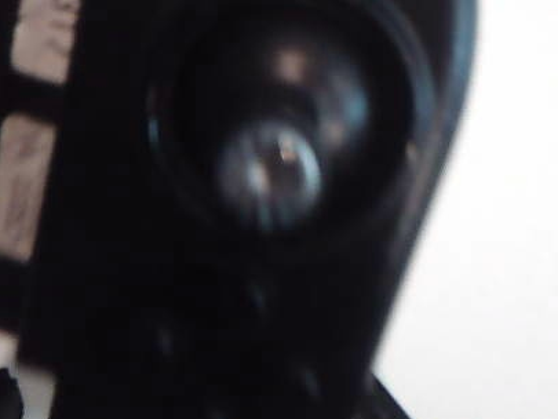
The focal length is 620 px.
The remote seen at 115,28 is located 6 cm from the end effector's fingertips.
